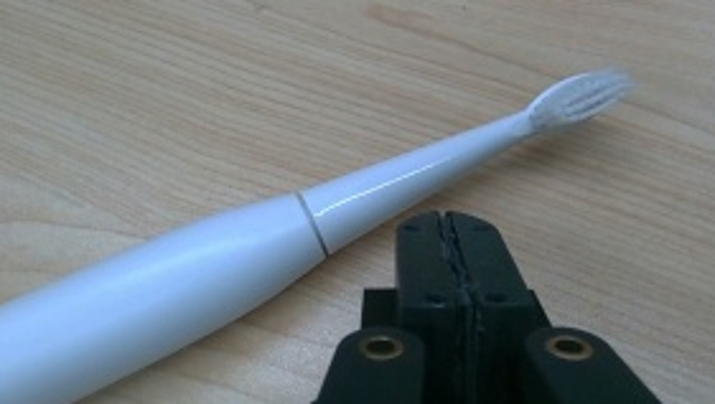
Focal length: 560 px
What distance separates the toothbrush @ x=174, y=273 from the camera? 12.0 cm.
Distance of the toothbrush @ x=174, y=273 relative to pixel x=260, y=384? 3.1 cm.
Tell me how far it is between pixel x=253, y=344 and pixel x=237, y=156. 5.3 cm.
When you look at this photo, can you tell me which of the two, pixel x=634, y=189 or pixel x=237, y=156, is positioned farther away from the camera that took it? Pixel x=237, y=156.
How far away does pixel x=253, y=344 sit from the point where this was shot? 12.7 cm.
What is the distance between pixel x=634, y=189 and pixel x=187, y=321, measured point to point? 11.0 cm.
